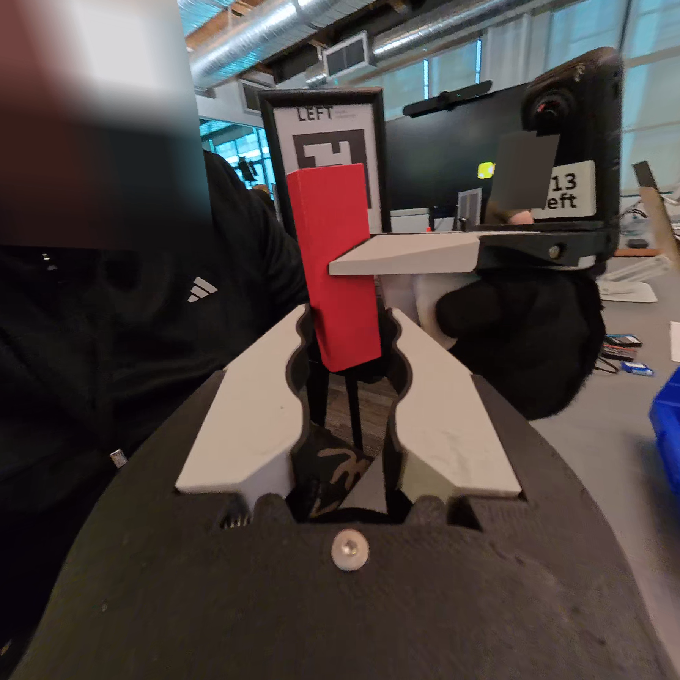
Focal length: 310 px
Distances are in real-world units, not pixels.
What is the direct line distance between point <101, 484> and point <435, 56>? It comes to 571.8 centimetres.
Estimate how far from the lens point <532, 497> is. Roughly 6.0 centimetres from the viewpoint.
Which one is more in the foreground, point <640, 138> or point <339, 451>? Point <339, 451>, by the look of it.
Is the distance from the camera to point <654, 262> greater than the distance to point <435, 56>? No
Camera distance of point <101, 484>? It's 26.3 centimetres away.
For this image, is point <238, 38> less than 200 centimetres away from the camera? No
